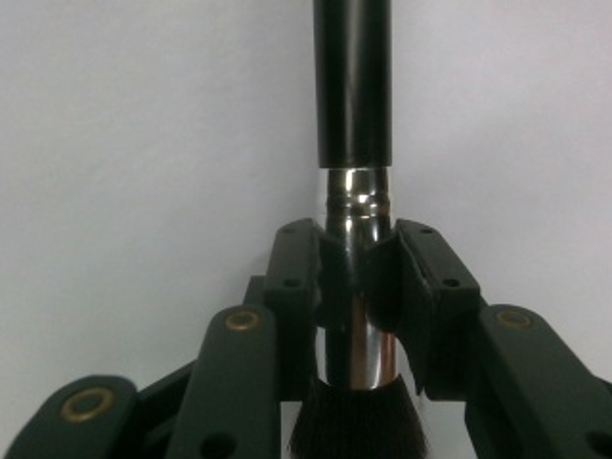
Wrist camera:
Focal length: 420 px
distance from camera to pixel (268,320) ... 7.0 centimetres
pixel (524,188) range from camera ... 14.0 centimetres
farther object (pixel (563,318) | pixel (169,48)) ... Pixel (563,318)
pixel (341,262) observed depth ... 8.8 centimetres
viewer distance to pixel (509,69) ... 13.5 centimetres
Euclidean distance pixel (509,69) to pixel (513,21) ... 1.5 centimetres
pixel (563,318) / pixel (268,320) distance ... 12.6 centimetres
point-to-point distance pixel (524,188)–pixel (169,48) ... 12.3 centimetres
